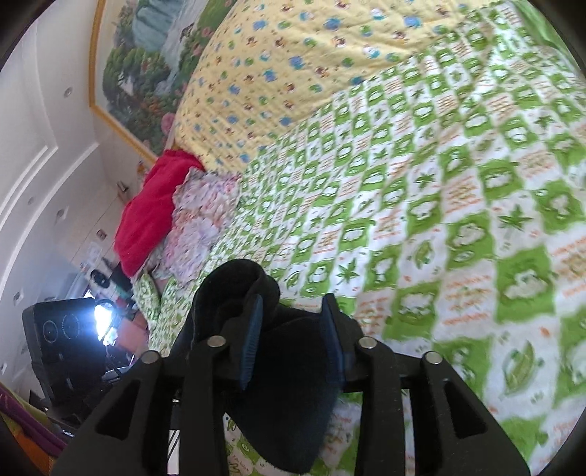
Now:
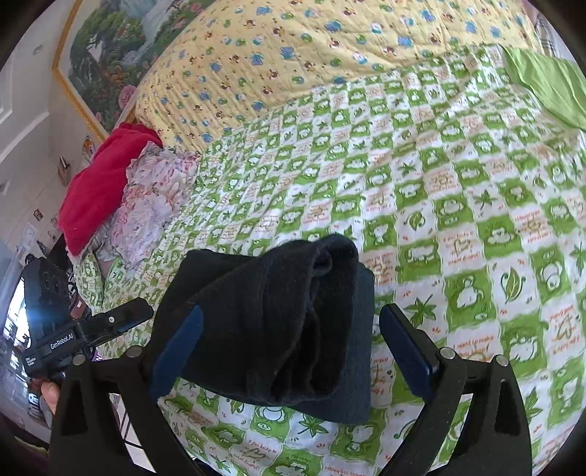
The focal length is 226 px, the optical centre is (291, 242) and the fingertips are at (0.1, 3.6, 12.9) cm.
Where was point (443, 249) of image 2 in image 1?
[443, 300]
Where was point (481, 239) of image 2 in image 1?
[497, 288]
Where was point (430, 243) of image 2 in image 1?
[430, 290]
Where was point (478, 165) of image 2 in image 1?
[509, 166]
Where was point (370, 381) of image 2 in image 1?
[326, 434]
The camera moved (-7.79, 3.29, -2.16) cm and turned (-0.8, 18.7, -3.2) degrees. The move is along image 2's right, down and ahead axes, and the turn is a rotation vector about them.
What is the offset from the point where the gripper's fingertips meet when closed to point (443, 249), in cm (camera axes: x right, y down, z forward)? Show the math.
In image 1: (443, 300)
Lens distortion: too large to triangulate
Estimated depth ≈ 16.2 cm
Right of the camera ≈ 13.0 cm
Down from the camera ≈ 0.6 cm
Offset = (right, down, depth) - fingertips = (13.0, 0.6, 16.2) - (0.1, 3.6, 12.9) = (12.9, -3.0, 3.3) cm
Between the fingers? no
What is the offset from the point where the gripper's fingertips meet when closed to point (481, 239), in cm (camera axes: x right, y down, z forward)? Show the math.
In image 1: (497, 288)
Lens distortion: too large to triangulate
Estimated depth ≈ 14.1 cm
Right of the camera ≈ 16.2 cm
Down from the camera ≈ -0.2 cm
Offset = (right, down, depth) - fingertips = (16.2, -0.2, 14.1) - (0.1, 3.6, 12.9) = (16.1, -3.8, 1.2) cm
Between the fingers? no
